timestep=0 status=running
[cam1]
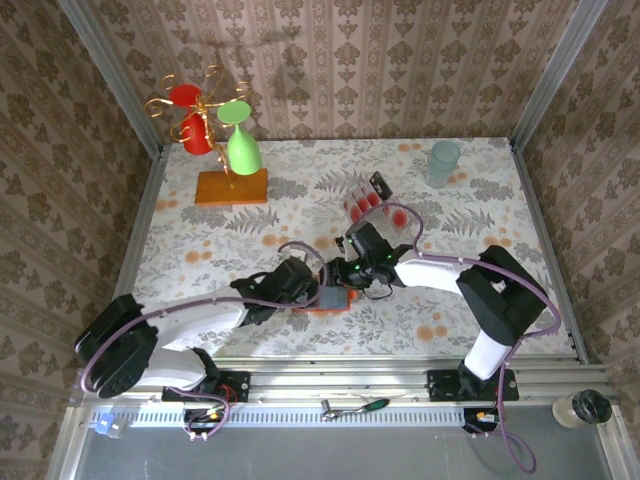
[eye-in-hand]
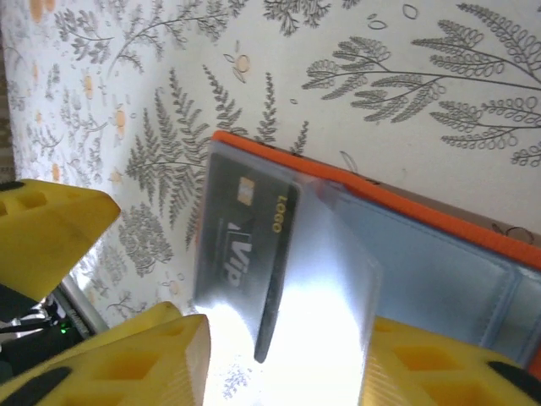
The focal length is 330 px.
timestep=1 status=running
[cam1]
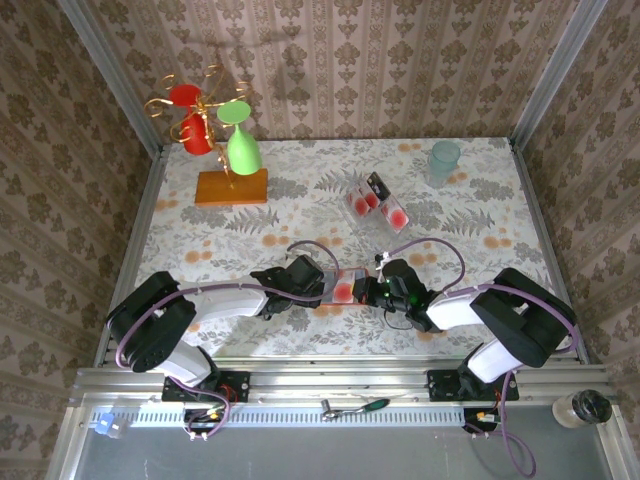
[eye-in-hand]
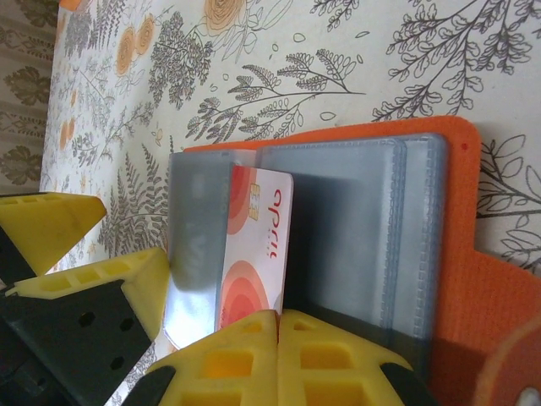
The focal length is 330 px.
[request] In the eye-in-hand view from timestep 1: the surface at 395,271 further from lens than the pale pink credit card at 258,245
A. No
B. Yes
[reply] A
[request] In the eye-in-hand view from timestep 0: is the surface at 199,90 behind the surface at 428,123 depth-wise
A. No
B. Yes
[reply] B
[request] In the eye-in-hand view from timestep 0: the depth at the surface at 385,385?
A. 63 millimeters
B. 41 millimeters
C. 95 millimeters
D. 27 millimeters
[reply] A
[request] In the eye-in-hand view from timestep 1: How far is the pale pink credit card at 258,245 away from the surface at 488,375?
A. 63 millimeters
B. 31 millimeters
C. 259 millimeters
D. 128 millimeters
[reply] A
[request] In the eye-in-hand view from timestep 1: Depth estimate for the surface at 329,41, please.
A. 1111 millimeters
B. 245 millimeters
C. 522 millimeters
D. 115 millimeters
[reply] D
